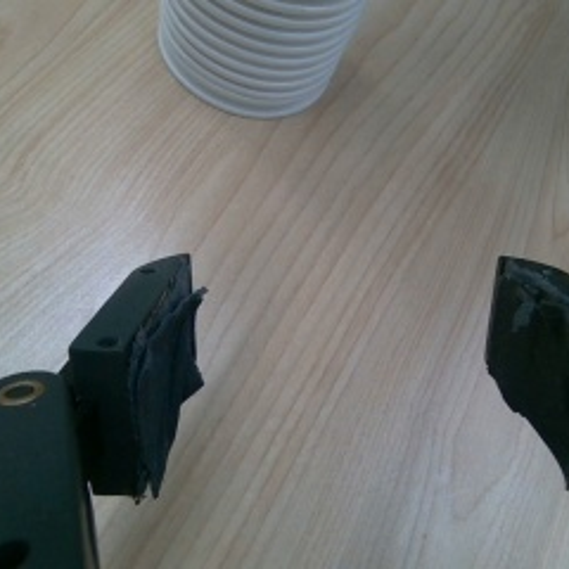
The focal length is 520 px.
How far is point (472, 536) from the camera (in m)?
0.159
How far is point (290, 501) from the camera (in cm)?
14.8
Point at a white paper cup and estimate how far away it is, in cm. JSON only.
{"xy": [252, 50], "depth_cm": 17.3}
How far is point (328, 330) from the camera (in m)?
0.173
